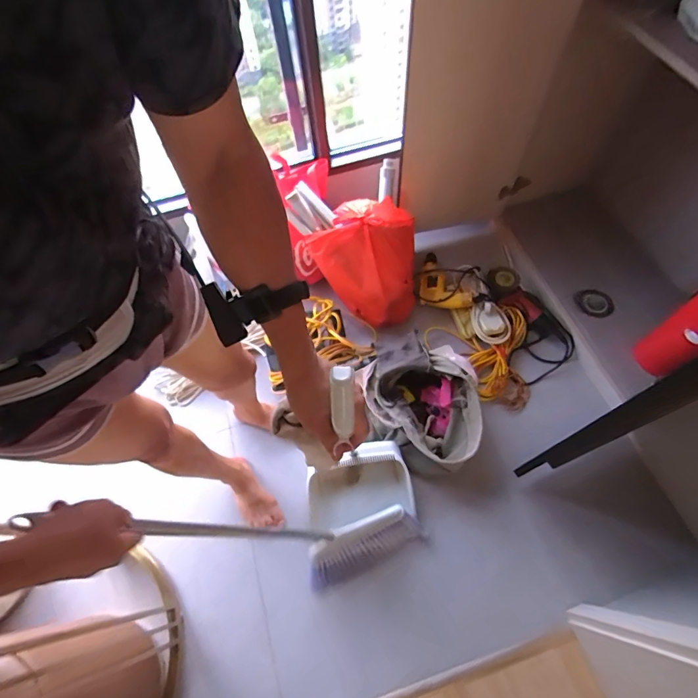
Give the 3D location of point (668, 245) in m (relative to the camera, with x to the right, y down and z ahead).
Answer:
(0.928, -0.300, 1.180)

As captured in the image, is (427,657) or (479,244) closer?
(427,657)

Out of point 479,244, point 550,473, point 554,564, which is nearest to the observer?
point 554,564

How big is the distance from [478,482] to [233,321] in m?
0.919

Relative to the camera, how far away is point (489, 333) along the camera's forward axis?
1.217 meters

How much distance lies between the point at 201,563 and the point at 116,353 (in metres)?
0.803

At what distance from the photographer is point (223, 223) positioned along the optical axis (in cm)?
37.3

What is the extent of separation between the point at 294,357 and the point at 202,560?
84.1 cm

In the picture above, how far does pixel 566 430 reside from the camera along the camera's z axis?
115.2 cm

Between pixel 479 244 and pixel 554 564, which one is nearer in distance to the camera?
pixel 554 564

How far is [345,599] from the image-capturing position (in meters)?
0.981

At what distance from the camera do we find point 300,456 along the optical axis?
1234mm

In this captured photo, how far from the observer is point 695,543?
980 mm

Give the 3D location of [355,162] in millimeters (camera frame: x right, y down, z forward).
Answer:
(19, -560, 1223)

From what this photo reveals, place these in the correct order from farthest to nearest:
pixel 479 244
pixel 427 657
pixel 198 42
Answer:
1. pixel 479 244
2. pixel 427 657
3. pixel 198 42

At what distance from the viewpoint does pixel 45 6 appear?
0.177m

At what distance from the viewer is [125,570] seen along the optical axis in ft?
3.292

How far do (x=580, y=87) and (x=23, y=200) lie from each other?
3.671 ft

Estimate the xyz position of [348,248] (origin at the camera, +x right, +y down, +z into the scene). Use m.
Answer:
(-0.003, -0.286, 1.160)

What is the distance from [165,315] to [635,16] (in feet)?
3.337

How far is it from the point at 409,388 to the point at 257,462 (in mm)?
491

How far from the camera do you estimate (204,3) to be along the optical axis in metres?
0.250
